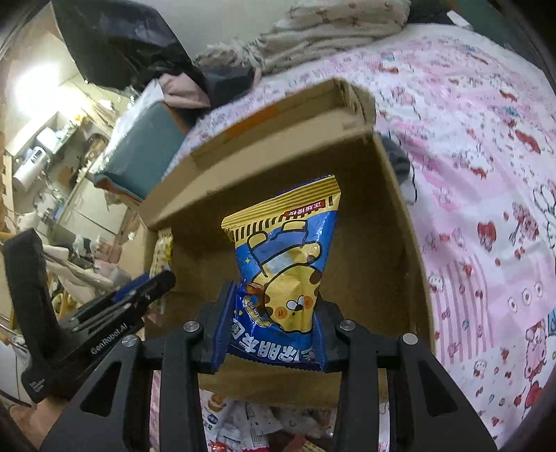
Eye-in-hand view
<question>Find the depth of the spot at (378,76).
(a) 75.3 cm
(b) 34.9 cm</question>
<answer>b</answer>
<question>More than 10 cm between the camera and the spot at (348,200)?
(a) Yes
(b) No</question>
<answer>a</answer>
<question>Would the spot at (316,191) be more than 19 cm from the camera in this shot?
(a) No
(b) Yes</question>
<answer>a</answer>
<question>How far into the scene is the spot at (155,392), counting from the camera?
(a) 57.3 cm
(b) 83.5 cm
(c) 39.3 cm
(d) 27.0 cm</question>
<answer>d</answer>
